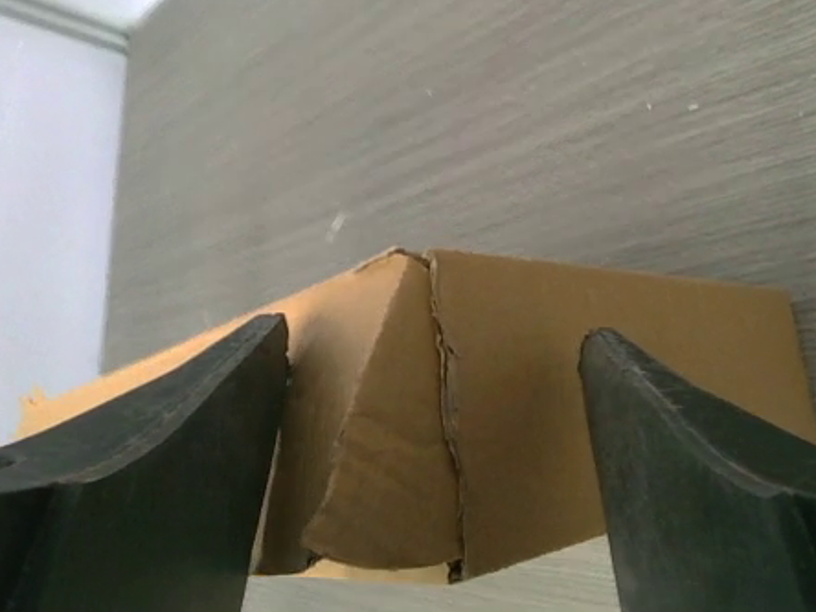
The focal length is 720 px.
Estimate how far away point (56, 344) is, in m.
0.795
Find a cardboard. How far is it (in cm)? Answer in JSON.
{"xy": [432, 460], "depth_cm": 12.5}
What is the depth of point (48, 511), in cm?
6.1
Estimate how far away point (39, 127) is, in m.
0.822
